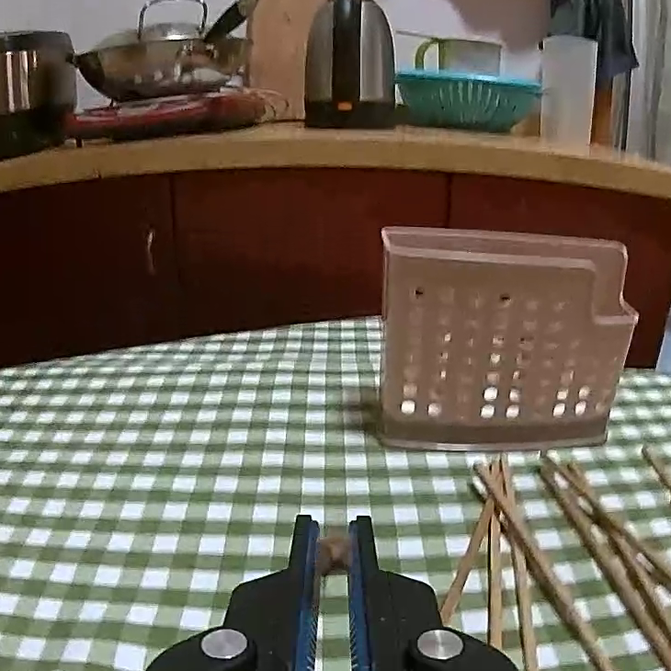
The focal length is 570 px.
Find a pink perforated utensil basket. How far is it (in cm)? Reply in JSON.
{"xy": [506, 346], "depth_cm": 36.6}
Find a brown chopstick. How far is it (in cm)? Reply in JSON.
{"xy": [612, 525], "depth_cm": 32.6}
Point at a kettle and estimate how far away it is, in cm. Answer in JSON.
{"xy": [352, 52], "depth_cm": 73.5}
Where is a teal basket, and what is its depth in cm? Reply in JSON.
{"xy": [438, 97], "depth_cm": 90.0}
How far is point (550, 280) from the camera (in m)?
0.34
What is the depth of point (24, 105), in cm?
78.0
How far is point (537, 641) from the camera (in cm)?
25.8
